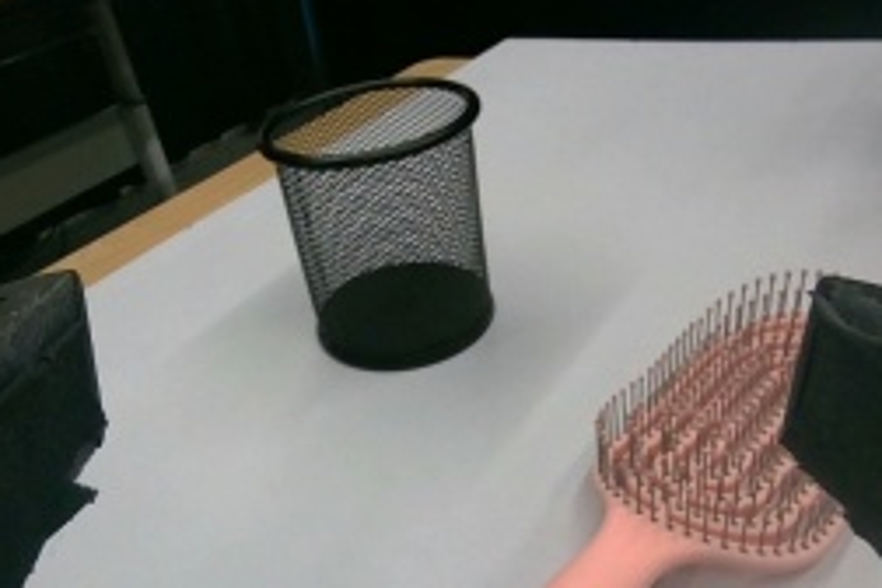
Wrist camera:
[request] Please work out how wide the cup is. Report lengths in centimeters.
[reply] 7.6 cm
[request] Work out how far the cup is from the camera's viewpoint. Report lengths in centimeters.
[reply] 27.6 cm
